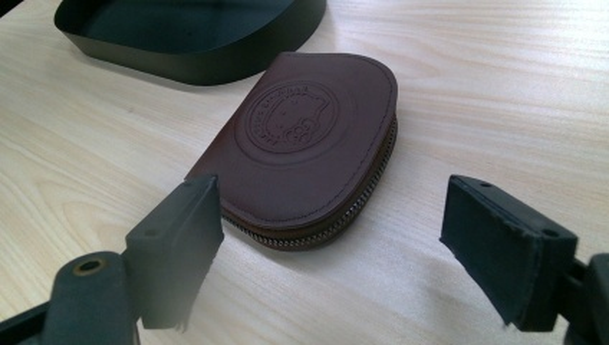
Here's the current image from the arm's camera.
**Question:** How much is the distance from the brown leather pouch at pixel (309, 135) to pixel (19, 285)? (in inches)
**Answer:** About 7.4 in

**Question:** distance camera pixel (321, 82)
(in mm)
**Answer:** About 164 mm

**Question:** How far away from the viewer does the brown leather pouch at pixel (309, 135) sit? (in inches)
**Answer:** About 5.8 in

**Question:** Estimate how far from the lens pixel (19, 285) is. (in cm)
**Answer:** About 17.9 cm

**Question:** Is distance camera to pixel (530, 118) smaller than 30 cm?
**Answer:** Yes

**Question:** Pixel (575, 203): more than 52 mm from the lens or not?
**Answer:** Yes

